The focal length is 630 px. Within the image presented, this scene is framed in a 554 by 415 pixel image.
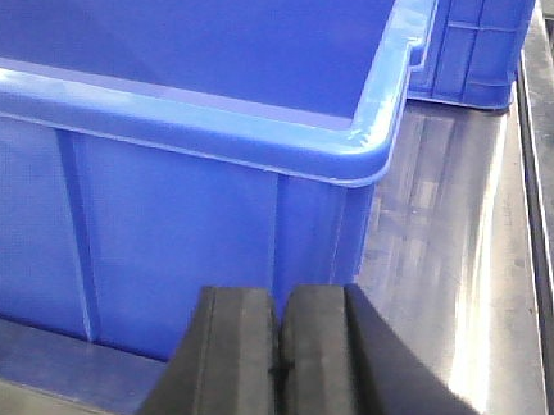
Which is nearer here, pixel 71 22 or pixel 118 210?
pixel 118 210

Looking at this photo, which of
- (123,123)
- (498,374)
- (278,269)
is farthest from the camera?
(498,374)

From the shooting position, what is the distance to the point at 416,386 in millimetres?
86

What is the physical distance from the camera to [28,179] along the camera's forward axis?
301 mm

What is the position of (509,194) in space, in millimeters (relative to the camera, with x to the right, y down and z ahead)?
(188, -11, 516)

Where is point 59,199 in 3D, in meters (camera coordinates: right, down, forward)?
(-0.103, -0.004, 0.304)

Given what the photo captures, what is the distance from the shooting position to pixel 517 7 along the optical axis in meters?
0.57

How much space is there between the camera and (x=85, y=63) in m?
0.64

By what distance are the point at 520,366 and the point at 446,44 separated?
1.121 ft

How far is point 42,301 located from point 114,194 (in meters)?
0.10

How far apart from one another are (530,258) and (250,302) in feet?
1.27

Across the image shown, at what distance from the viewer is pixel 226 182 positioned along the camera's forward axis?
0.27m

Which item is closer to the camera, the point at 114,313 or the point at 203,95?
the point at 114,313

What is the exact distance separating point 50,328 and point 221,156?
178 mm

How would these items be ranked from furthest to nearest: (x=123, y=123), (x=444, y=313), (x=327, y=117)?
(x=327, y=117) > (x=444, y=313) > (x=123, y=123)

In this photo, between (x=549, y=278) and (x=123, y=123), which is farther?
(x=549, y=278)

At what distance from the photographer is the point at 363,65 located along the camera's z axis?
56.0cm

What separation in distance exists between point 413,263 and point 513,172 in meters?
0.16

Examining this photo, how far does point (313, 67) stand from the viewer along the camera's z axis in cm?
57.5

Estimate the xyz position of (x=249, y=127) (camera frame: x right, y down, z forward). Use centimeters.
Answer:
(-1.1, -3.1, 24.6)

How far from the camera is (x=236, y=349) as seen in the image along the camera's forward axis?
0.10m

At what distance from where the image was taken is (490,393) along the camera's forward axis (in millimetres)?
360

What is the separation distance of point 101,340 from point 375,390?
0.30 m
